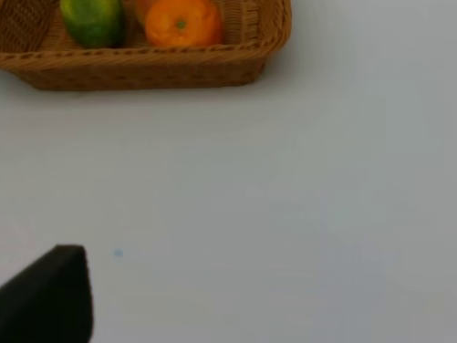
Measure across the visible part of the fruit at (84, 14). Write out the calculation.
Real span ≈ 5.9 cm
Endpoints: (62, 17), (123, 10)
Apparent span = √((123 − 62)² + (17 − 10)²) = 61 px
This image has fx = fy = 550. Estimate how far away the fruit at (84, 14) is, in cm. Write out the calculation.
Distance from the camera = focal length × real span ÷ apparent span = 550 × 5.9 ÷ 61 = 53.2 cm
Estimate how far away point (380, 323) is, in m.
0.379
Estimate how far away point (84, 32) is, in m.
0.542
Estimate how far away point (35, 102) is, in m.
0.553
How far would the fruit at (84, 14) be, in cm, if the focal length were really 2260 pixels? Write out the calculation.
Distance from the camera = focal length × real span ÷ apparent span = 2260 × 5.9 ÷ 61 = 218.6 cm
